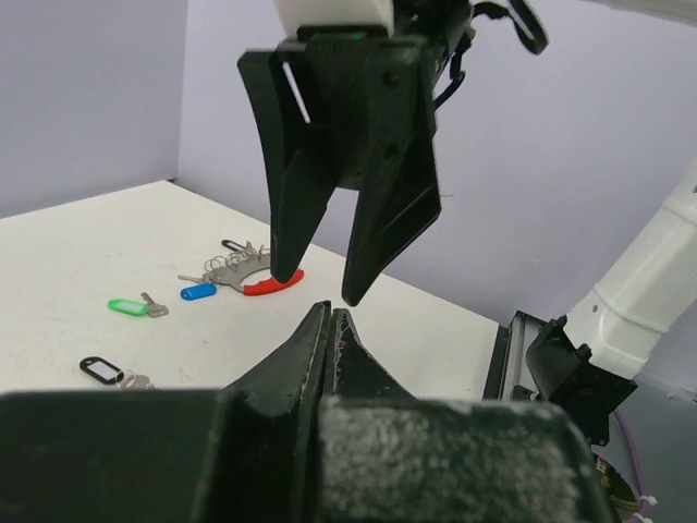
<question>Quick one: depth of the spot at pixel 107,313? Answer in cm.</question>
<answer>49.4 cm.</answer>
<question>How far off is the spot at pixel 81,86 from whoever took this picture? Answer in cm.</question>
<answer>65.0 cm.</answer>
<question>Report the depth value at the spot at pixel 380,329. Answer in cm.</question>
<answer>59.6 cm.</answer>
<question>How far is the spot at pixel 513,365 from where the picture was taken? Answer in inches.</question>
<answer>23.6 in.</answer>
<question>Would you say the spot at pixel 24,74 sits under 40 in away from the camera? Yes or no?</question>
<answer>Yes.</answer>
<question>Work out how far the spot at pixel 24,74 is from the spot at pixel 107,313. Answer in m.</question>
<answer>0.361 m.</answer>
